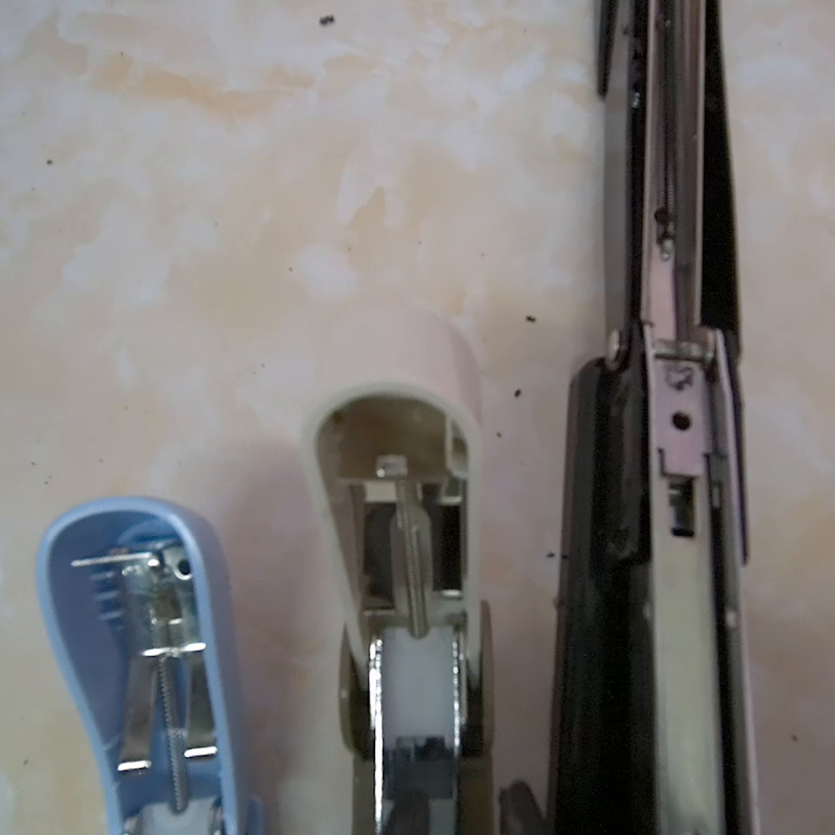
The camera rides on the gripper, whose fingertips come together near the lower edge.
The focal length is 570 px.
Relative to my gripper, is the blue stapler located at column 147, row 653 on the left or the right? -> left
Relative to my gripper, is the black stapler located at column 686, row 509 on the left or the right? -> right
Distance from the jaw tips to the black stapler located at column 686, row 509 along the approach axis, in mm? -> around 29 mm
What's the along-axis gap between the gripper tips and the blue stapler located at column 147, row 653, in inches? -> around 0.8 in
